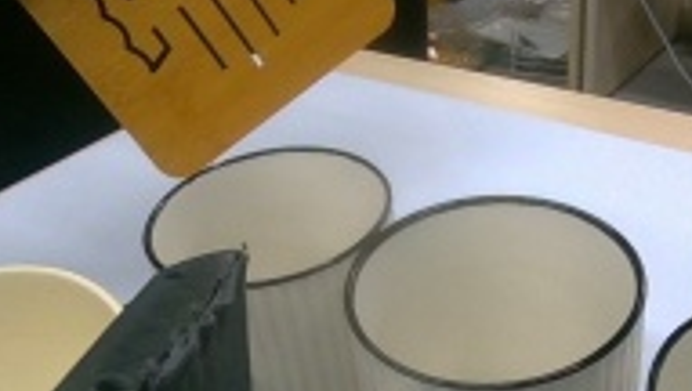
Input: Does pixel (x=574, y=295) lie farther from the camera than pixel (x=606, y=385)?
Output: Yep
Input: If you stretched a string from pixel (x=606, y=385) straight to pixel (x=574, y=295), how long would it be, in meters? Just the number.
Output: 0.057
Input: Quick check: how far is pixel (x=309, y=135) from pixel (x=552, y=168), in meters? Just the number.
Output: 0.166
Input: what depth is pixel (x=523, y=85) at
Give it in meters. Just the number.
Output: 0.613
